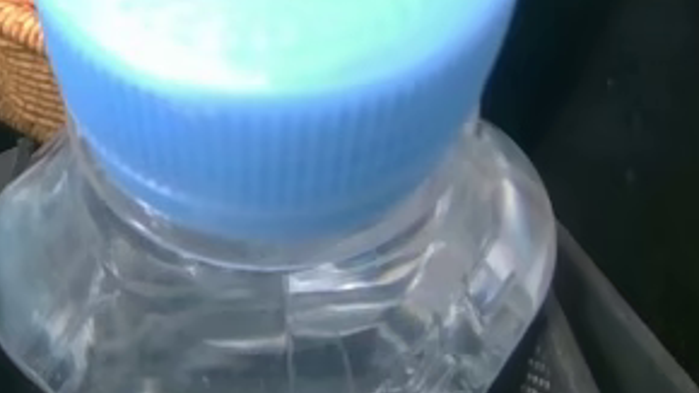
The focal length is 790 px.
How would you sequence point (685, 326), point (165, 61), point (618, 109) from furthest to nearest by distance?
point (618, 109), point (685, 326), point (165, 61)

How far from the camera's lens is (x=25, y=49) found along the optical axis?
0.597 ft

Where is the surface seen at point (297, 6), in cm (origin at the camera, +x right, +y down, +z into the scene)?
(-0.5, -1.6, 6.8)

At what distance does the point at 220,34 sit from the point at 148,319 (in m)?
0.037

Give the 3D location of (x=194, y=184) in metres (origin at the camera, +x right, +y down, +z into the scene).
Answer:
(-0.015, -0.001, 0.074)

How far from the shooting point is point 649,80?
25.2cm

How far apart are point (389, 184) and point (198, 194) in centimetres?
1.9

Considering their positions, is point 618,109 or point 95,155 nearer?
point 95,155

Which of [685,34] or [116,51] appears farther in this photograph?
[685,34]

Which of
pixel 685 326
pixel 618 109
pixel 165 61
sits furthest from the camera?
pixel 618 109

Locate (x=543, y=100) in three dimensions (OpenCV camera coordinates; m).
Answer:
(0.055, -0.028, 0.248)

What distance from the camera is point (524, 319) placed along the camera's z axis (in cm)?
10.2

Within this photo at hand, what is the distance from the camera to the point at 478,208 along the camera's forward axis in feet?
0.320

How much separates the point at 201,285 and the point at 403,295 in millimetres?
23

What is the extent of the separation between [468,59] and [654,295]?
0.167 metres

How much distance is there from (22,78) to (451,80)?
16.4cm

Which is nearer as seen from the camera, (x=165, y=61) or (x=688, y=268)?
(x=165, y=61)

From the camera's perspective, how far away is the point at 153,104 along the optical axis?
0.217 feet

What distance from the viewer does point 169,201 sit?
77mm

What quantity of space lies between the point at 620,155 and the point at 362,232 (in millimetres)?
172

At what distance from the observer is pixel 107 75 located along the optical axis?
66 mm

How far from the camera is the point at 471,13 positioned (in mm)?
71

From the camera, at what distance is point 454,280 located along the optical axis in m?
0.096
